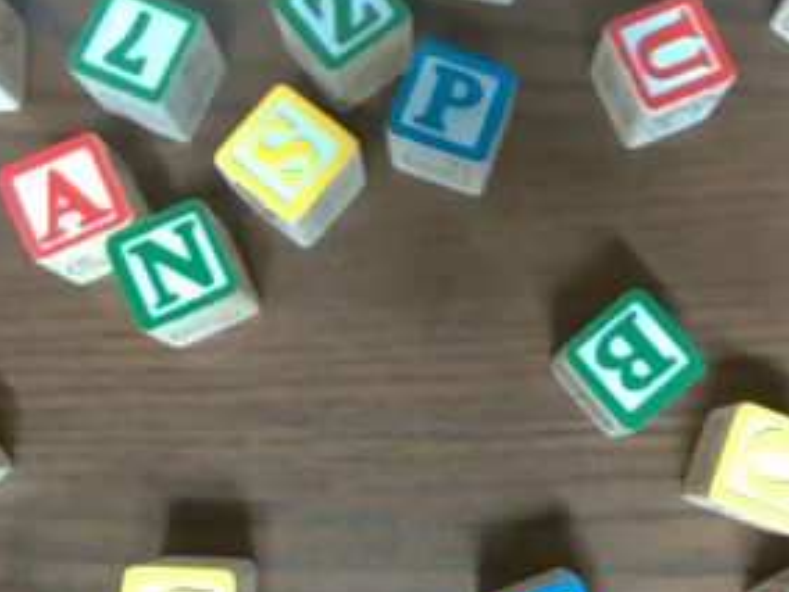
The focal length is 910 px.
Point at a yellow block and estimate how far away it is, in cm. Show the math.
Location: (287, 151)
Opposite edges: (253, 193), (321, 113)
Span in the image = sqrt((321 - 253)**2 + (193 - 113)**2) = 105 px
Physical span ~ 3.0 cm
Distance = focal length * physical span / span in the image = 910 * 3.0 / 105 = 26.0 cm
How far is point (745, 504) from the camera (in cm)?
24.7
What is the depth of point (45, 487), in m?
0.268
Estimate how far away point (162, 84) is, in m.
0.252
